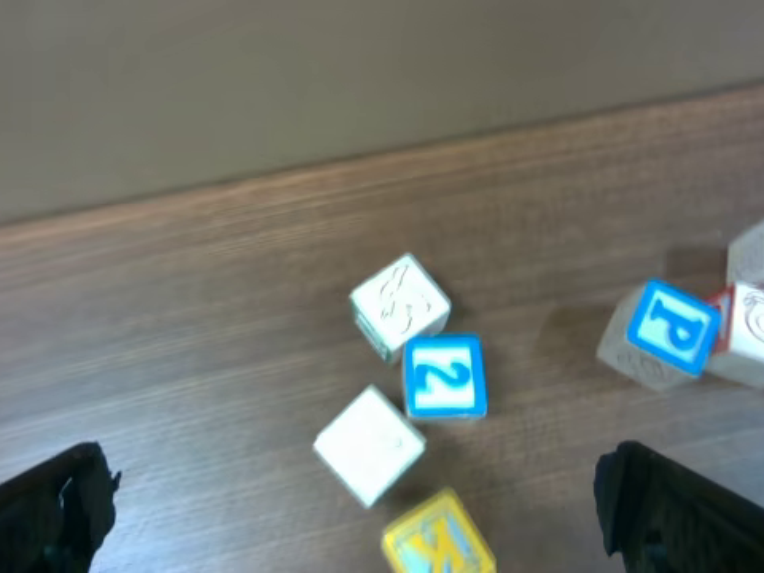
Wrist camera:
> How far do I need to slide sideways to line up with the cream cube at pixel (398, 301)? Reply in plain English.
Measured sideways from the fingers, the position of the cream cube at pixel (398, 301) is 16 millimeters to the right.
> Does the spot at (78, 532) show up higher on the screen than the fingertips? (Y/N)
N.
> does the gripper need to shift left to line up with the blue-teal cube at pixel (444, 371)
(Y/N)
N
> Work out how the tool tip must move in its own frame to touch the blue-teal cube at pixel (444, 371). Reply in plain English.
Using the gripper's own axes, the move from the fingertips to the blue-teal cube at pixel (444, 371) is 33 millimeters to the right, 45 millimeters down and 95 millimeters forward.
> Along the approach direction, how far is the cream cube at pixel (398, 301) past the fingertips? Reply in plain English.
The axial distance from the jaws to the cream cube at pixel (398, 301) is 119 millimeters.
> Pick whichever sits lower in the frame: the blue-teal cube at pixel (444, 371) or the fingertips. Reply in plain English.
In the frame, the fingertips appear lower than the blue-teal cube at pixel (444, 371).
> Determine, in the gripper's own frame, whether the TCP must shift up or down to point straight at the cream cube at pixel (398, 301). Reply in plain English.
In the gripper frame, pointing straight at the cream cube at pixel (398, 301) requires the gripper to move down.
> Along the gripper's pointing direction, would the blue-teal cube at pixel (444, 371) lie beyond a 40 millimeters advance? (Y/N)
Y
